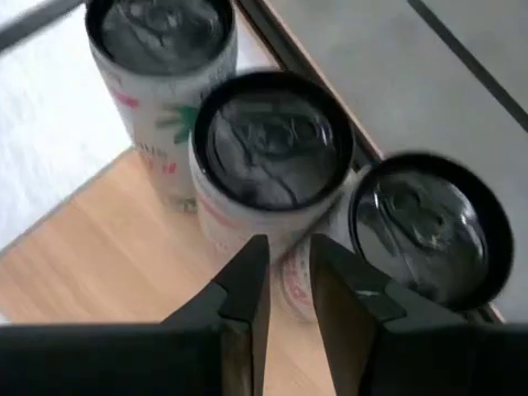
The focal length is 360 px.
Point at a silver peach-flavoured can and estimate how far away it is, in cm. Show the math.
Pixel: (418, 219)
Edge pixels: (354, 178), (508, 272)
Span in pixels = √((508 − 354)² + (272 − 178)²) = 180 px
Physical span ≈ 5.6 cm
Depth = focal length × physical span ÷ span in pixels = 360 × 5.6 ÷ 180 = 11.2 cm
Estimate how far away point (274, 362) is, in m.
0.236
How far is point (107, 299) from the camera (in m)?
0.240
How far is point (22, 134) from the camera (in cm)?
32.3
